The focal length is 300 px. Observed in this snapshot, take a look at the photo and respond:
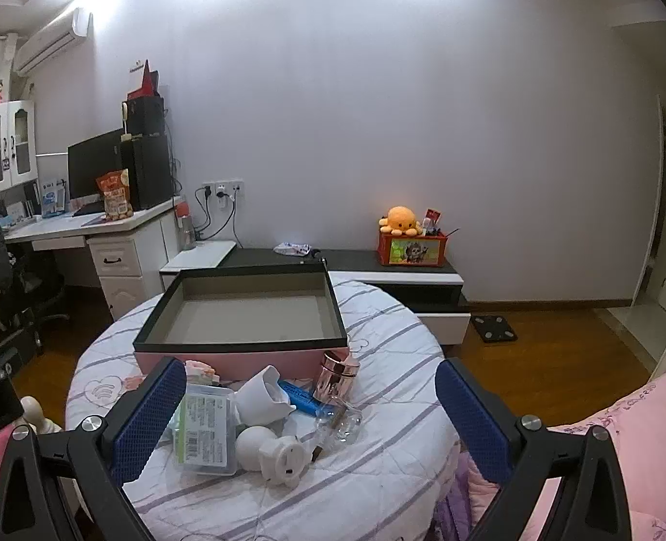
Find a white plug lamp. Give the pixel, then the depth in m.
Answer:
[273,453], 0.212 m

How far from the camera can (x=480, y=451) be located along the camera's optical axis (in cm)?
7.0

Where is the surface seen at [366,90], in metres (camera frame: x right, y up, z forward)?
(0.187, 0.913, 1.319)

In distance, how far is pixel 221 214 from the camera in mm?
1570

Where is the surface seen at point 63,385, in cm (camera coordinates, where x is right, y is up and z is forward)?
(-137.7, -59.9, 97.8)

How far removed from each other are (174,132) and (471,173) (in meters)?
1.671

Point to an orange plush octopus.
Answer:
(401,220)

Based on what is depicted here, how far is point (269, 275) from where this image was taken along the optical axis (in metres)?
0.550

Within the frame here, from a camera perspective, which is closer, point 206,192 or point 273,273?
point 273,273

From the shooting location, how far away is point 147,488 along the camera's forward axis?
7.43 inches

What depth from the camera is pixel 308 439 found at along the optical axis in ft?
0.905

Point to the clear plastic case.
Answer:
[204,428]

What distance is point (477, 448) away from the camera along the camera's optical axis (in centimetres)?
7.2

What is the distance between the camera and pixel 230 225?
1.602m

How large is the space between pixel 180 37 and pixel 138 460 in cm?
191.8

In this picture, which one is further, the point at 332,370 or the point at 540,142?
the point at 540,142

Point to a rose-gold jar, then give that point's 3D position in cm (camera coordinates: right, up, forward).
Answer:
(338, 375), at (0.7, -11.4, 31.2)

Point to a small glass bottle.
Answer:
[345,421]

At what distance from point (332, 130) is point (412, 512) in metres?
1.527

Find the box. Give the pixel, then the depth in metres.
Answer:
[242,332], 0.440 metres

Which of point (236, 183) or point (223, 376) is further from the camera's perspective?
point (236, 183)

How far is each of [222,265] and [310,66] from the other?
1.124 m

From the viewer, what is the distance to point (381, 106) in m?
1.354
